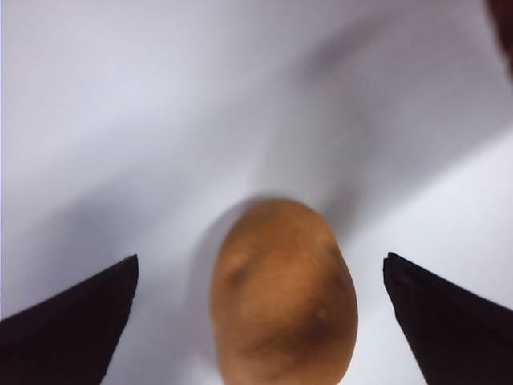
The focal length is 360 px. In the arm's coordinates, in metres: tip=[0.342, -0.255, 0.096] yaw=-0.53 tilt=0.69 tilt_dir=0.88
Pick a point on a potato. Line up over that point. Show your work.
Potato: pixel (282, 293)
Spot straight below the gripper: (255, 273)
Error right in the picture: about 0.011 m
Error up in the picture: about -0.007 m
Picture right, in the arm's axes = (cos(yaw), sin(yaw)) = (cos(-0.53), sin(-0.53)) = (0.863, -0.506)
Picture up, in the arm's axes = (-sin(yaw), cos(yaw)) = (0.506, 0.863)
Move = error right * picture right + error up * picture up = 0.011 * (0.863, -0.506) + (-0.007) * (0.506, 0.863) = (0.006, -0.012) m
New position = tip + move = (0.342, -0.255) + (0.006, -0.012) = (0.348, -0.267) m
Length of the move = sqrt(0.006^2 + (-0.012)^2) = 0.013 m
Already lined up (within 0.02 m)? 0.013 < 0.02, so yes
